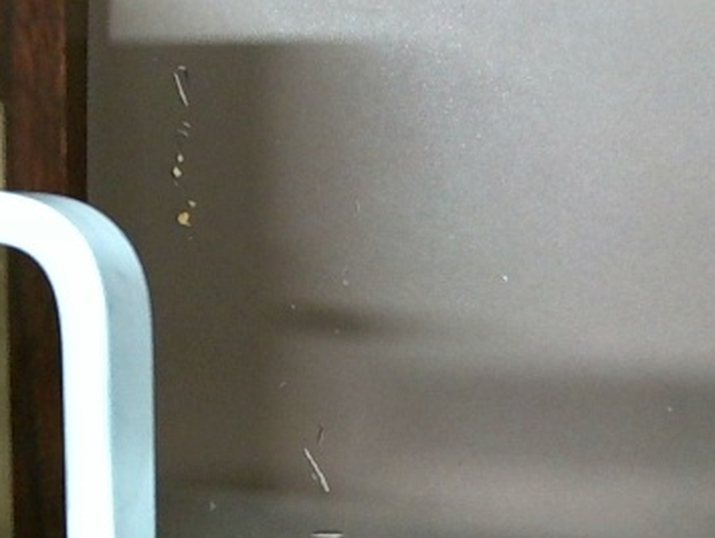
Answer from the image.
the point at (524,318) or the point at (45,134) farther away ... the point at (524,318)
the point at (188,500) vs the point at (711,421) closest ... the point at (711,421)
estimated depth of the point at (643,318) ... 9.7 inches
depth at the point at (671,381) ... 9.7 inches
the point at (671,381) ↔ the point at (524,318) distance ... 2.1 inches
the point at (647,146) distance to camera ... 9.6 inches
